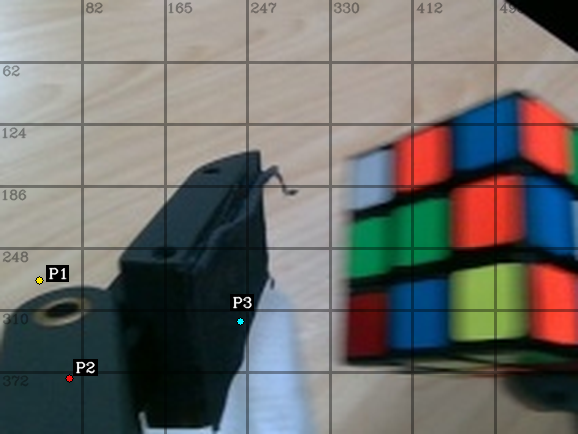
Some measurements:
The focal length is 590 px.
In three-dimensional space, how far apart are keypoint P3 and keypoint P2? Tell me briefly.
roughly 0.031 meters
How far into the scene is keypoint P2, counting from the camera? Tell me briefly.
0.064 meters.
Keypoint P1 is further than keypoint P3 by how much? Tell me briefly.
Something like 0.148 meters.
